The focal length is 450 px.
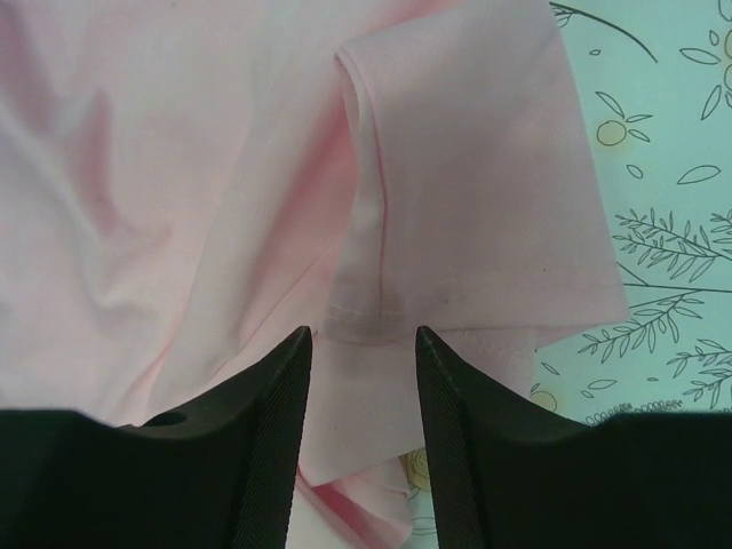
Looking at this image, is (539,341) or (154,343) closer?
(539,341)

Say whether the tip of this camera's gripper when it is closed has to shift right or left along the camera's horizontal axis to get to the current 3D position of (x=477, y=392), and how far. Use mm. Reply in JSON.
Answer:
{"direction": "right", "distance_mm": 24}

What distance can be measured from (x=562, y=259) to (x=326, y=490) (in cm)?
12.9

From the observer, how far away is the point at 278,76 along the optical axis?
16.4cm

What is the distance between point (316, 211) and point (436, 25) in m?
0.073

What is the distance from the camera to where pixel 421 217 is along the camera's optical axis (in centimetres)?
15.3

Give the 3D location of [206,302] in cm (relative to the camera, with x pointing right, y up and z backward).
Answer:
(-6.1, -0.9, -17.0)

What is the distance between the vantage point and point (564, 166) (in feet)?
0.479

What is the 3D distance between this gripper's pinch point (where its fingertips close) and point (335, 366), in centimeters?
3.2

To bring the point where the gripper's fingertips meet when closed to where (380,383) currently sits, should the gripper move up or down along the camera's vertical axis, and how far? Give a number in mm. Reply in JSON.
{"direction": "down", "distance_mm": 21}

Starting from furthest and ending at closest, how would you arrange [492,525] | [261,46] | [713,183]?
[261,46]
[713,183]
[492,525]

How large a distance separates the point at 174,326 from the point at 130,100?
3.90 inches

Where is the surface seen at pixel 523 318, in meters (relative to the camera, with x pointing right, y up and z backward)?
(0.054, -0.013, -0.155)

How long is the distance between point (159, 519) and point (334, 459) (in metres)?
0.137

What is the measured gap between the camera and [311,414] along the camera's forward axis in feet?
0.586

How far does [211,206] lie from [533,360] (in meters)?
0.141

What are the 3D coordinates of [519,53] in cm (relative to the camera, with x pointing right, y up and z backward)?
(4.8, 7.1, -13.9)

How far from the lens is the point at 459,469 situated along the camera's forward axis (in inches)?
2.95

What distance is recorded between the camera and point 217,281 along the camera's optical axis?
168 mm

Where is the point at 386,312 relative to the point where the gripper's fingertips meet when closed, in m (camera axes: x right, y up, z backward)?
(0.009, 0.007, -0.015)

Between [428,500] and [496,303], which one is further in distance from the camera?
[428,500]

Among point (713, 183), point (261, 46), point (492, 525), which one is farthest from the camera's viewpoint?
point (261, 46)

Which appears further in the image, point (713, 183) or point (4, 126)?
point (4, 126)

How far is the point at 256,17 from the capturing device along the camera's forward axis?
0.167 metres

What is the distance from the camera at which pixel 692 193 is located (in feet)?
0.463

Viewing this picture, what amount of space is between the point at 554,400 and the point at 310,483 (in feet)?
0.329

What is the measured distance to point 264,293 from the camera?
17.5 centimetres
